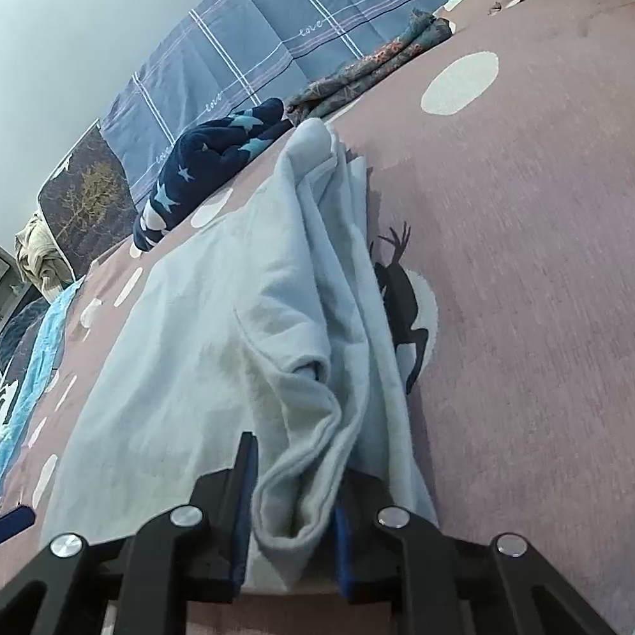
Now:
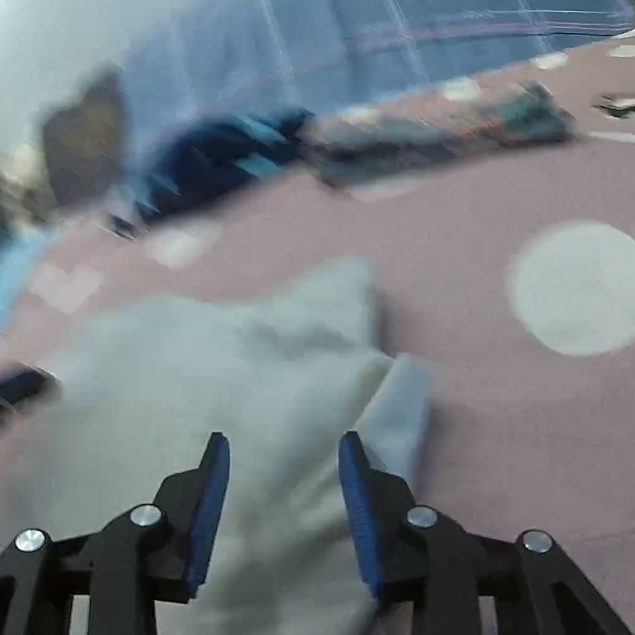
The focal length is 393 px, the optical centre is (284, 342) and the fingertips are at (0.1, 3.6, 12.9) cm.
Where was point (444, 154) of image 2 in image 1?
[372, 78]
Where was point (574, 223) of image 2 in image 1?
[465, 56]
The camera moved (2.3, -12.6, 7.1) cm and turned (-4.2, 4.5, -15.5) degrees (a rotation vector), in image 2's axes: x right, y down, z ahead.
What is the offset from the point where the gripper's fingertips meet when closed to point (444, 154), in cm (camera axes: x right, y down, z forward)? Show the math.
Match in image 1: (372, 78)
Lens distortion: too large to triangulate
Depth ≈ 24.1 cm
Right of the camera ≈ 11.4 cm
Down from the camera ≈ -13.5 cm
Offset = (right, down, depth) − fingertips = (11.4, -13.5, 24.1) − (0.1, 3.6, 12.9) = (11.3, -17.1, 11.2) cm
Would closing now pinch that exact spot? no
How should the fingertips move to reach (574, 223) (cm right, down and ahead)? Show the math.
Match in image 1: (465, 56)
Lens distortion: too large to triangulate
Depth ≈ 14.7 cm
Right of the camera ≈ 14.2 cm
Down from the camera ≈ -5.8 cm
Offset = (right, down, depth) − fingertips = (14.2, -5.8, 14.7) − (0.1, 3.6, 12.9) = (14.1, -9.4, 1.8) cm
Would closing now pinch that exact spot? no
